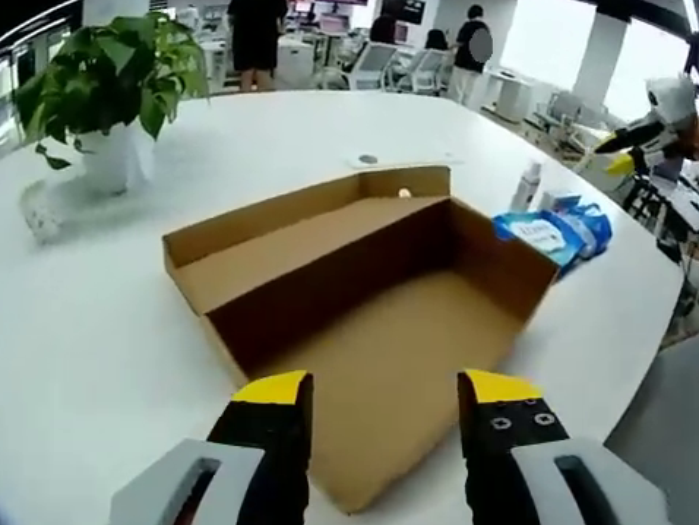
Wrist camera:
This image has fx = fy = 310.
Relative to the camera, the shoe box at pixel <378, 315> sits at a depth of 31.9cm.
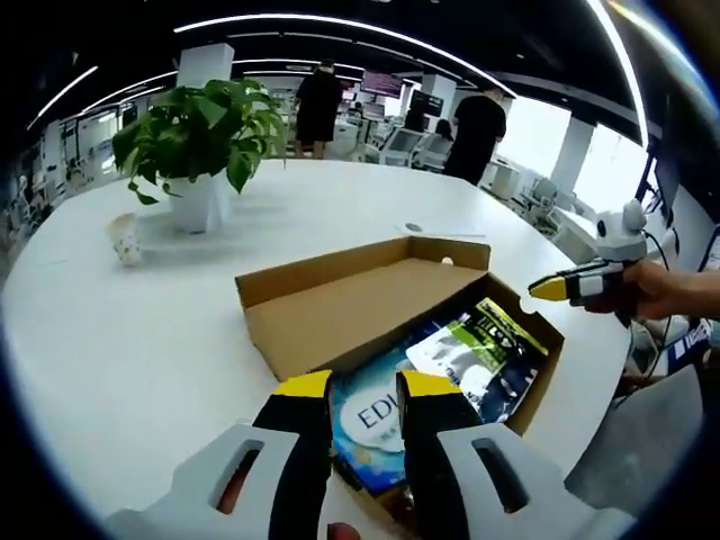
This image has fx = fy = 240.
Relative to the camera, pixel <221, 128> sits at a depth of 28.2cm.
